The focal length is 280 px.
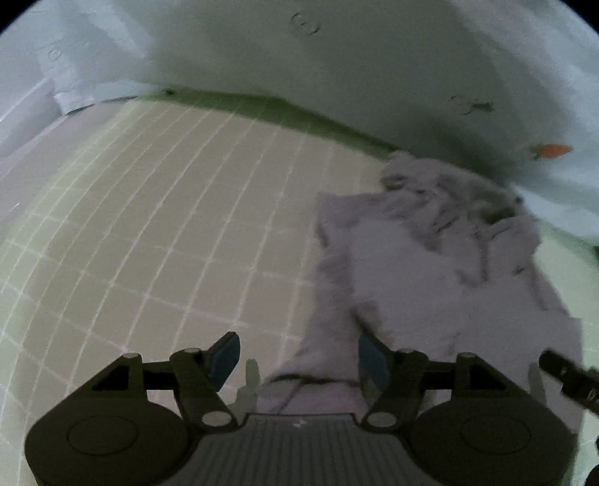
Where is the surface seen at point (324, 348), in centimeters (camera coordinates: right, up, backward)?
(1.7, -5.2, -18.4)

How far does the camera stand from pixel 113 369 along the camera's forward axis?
0.075 metres

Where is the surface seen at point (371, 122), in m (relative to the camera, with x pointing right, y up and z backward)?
(0.093, 0.191, -0.313)

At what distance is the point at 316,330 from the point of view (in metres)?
0.194

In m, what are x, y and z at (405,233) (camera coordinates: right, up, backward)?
(0.100, 0.035, -0.247)

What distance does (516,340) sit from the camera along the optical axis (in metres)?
0.207

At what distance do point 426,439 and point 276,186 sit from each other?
270 millimetres

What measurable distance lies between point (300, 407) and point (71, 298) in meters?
0.213

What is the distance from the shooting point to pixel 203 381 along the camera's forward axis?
0.253 ft

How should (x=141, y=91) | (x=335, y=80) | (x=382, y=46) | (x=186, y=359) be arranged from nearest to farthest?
(x=186, y=359)
(x=382, y=46)
(x=335, y=80)
(x=141, y=91)

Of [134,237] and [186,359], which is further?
[134,237]

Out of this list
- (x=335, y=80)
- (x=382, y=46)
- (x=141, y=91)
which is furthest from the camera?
(x=141, y=91)

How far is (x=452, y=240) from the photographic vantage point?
0.260 m

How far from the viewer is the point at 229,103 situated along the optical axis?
37.7 cm

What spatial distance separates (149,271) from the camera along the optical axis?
212 mm

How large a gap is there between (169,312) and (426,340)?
19.6cm

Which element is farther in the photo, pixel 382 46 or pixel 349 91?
pixel 349 91

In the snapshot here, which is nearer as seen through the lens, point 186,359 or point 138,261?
point 186,359

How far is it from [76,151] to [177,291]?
32.2cm

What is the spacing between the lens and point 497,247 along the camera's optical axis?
0.847 ft

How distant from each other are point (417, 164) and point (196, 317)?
273 millimetres

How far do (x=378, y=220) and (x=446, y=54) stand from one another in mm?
192

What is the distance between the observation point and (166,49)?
0.274 meters
